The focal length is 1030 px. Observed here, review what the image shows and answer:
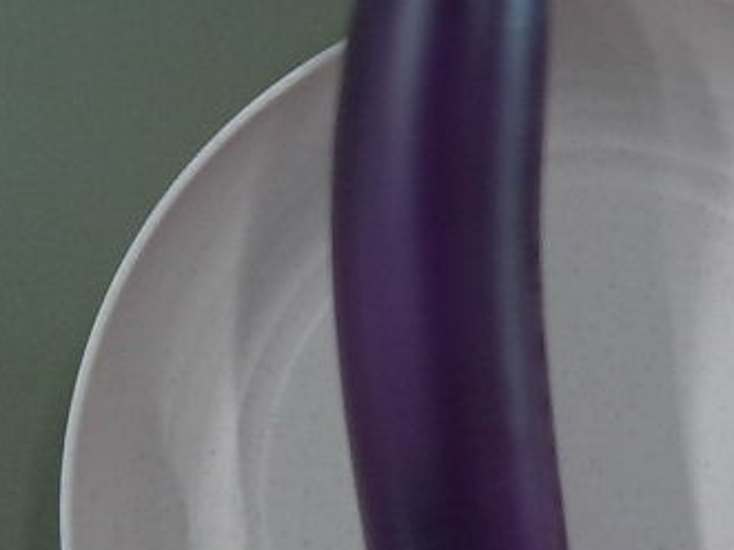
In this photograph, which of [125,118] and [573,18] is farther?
[125,118]

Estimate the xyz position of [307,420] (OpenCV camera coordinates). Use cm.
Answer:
(-1.4, 3.4, 24.2)

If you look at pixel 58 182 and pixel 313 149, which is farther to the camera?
pixel 58 182

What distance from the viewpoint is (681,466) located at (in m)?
0.232

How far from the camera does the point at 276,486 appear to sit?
24.0 centimetres

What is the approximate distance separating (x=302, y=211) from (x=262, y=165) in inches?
0.59

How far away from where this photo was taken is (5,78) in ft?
0.869

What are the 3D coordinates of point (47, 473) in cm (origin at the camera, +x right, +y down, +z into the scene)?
(-7.9, 4.9, 25.4)

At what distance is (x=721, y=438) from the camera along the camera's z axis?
0.231 metres

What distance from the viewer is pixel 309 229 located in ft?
0.790

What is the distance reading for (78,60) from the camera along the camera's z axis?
26.3 cm

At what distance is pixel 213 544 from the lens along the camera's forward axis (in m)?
0.238

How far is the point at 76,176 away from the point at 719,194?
15.5cm

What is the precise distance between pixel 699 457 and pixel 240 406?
0.346ft

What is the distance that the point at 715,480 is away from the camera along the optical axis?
23.1 centimetres

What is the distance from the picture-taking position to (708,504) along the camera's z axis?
0.230 meters

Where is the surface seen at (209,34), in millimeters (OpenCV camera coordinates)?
(-39, -60, 260)

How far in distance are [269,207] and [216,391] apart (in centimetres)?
4.5

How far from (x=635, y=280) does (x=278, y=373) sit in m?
0.085

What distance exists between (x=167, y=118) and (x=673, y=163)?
0.400ft

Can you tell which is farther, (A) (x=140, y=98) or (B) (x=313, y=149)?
(A) (x=140, y=98)
